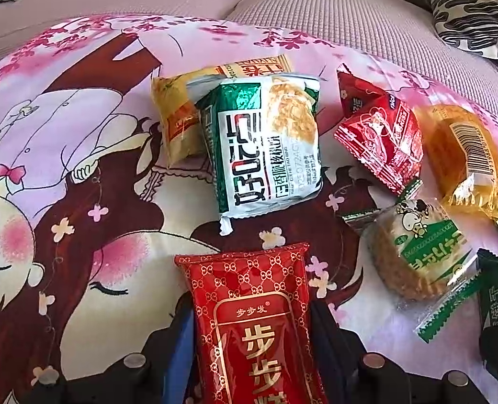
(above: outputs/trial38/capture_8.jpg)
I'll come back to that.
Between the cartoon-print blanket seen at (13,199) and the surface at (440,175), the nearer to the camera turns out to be the cartoon-print blanket seen at (13,199).
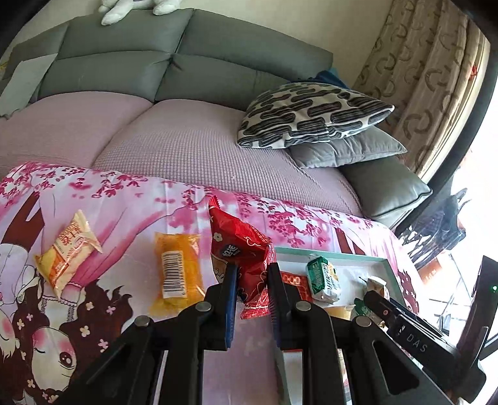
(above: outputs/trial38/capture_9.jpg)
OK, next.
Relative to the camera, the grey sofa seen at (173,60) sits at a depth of 69 cm.
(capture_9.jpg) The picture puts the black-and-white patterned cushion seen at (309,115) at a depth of 45 cm.
